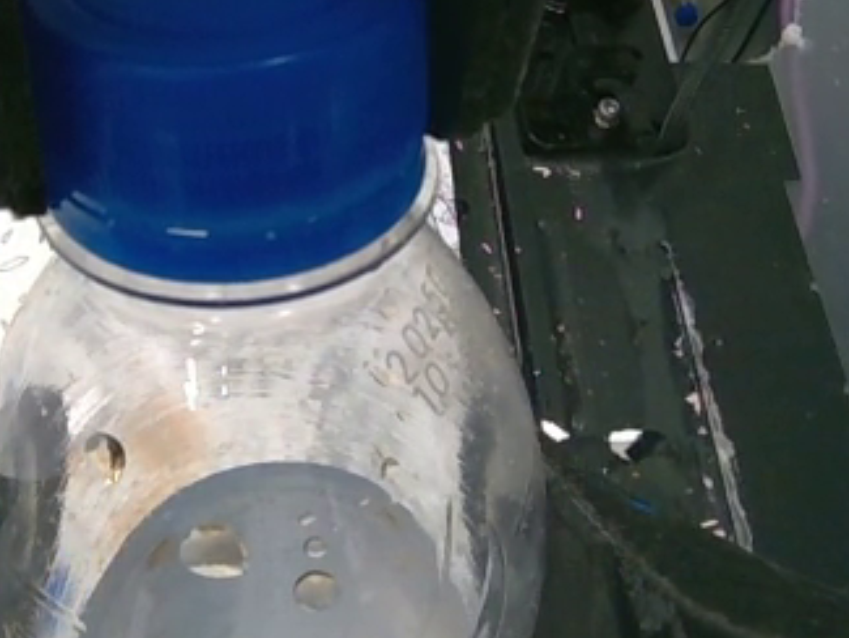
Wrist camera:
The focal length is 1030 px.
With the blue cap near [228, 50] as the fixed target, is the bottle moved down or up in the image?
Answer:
up
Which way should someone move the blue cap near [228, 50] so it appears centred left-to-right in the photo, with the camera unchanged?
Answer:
right
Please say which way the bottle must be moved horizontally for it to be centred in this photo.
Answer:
right
